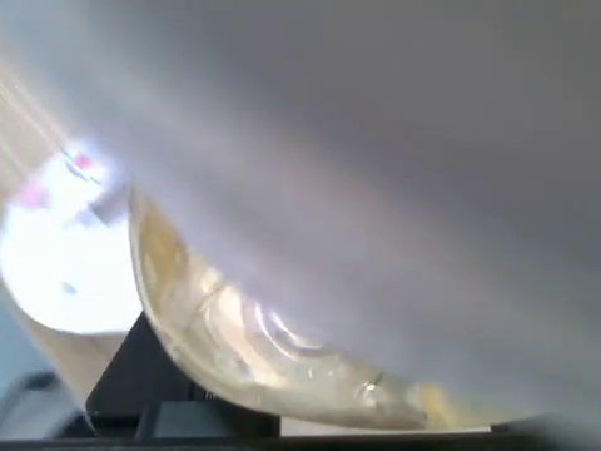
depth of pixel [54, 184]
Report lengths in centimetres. 31 cm
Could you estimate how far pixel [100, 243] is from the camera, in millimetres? 296 mm
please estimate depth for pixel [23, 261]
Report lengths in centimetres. 29 cm
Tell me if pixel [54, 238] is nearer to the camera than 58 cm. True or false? true
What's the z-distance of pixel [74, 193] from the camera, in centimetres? 31 cm
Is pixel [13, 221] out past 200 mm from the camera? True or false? true
